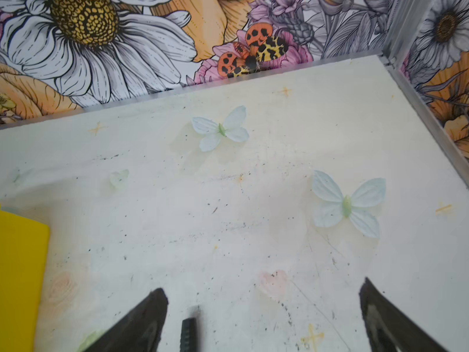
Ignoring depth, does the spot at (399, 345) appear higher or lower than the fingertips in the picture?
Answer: lower
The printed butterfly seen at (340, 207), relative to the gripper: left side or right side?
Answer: right
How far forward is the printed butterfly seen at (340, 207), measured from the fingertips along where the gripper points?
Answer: 16.8 cm
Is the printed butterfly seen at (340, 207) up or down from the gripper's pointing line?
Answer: down
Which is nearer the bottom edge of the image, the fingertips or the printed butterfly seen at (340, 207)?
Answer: the fingertips
